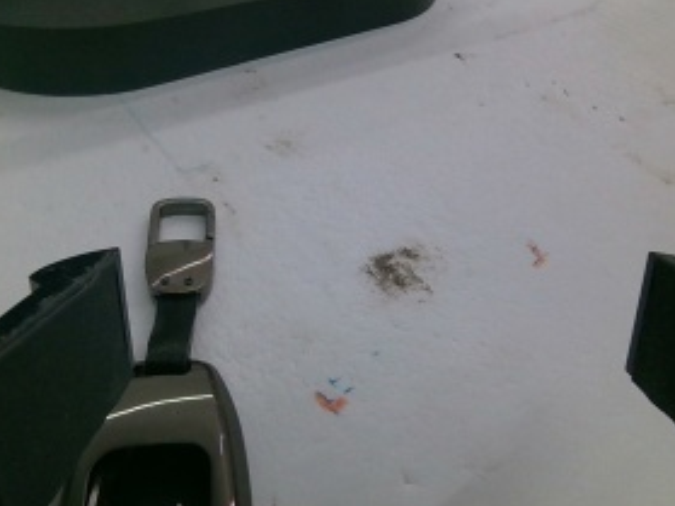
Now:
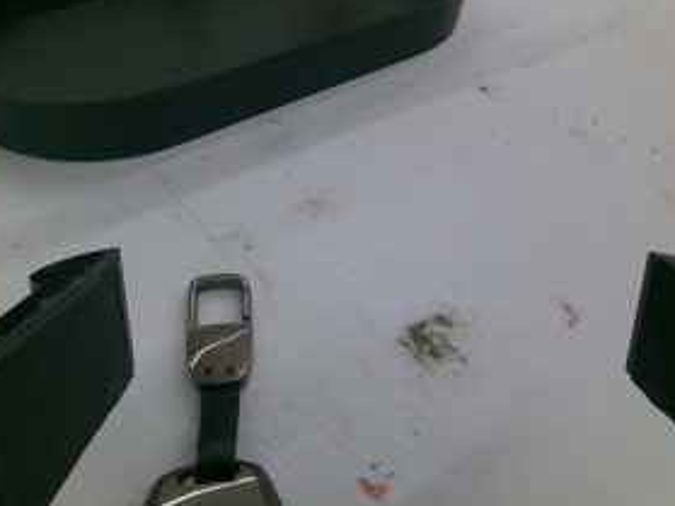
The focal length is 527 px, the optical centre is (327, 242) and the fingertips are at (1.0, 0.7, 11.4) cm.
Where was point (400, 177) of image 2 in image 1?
[372, 127]
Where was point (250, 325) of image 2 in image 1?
[212, 247]
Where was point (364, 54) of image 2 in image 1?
[343, 14]
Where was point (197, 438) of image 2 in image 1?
[149, 336]
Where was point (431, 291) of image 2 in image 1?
[399, 227]
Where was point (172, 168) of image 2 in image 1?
[144, 106]
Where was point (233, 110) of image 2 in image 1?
[210, 57]
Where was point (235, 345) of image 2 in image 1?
[198, 267]
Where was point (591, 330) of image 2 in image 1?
[556, 270]
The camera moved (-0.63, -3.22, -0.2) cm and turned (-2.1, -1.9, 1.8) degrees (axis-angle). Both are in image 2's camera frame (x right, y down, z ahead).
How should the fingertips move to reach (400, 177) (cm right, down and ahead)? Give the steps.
Same point in image 1: (372, 127)
Lens distortion: small
Without the rotation = (372, 127) rotated by (2.1, 1.9, -1.8) degrees = (386, 105)
Disparity in y = 105 - 177 = -72 px
Pixels from centre = 105 - 242 = -137 px
Depth = (focal length · move down - pixels from centre · move ahead) / disparity = (527 · (-3.22) - (-137) · (-0.2)) / (-72) = (-1696.94 - 27.4) / (-72) = -1724.34 / (-72) = 23.9 cm
Right of the camera = (x - centre x) · depth / focal length = (400 - 327) · 23.9 / 527 = 3.3 cm
Down from the camera = (y - centre y) · depth / focal length = (177 - 242) · 23.9 / 527 = -2.9 cm
From the fingertips = (right, down, depth) - fingertips = (3.3, -2.9, 23.9) - (1.0, 0.7, 11.4) = (2.3, -3.6, 12.5) cm
Between the fingers? no
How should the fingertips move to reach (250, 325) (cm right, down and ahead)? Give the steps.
Same point in image 1: (212, 247)
Lens distortion: small
Without the rotation = (212, 247) rotated by (2.1, 1.9, -1.8) degrees = (230, 231)
Disparity in y = 231 - 325 = -94 px
Pixels from centre = 231 - 242 = -11 px
Depth = (focal length · move down - pixels from centre · move ahead) / disparity = (527 · (-3.22) - (-11) · (-0.2)) / (-94) = (-1696.94 - 2.2) / (-94) = -1699.14 / (-94) = 18.1 cm
Right of the camera = (x - centre x) · depth / focal length = (250 - 327) · 18.1 / 527 = -2.6 cm
Down from the camera = (y - centre y) · depth / focal length = (325 - 242) · 18.1 / 527 = 2.9 cm
From the fingertips = (right, down, depth) - fingertips = (-2.6, 2.9, 18.1) - (1.0, 0.7, 11.4) = (-3.6, 2.2, 6.7) cm
Between the fingers? no
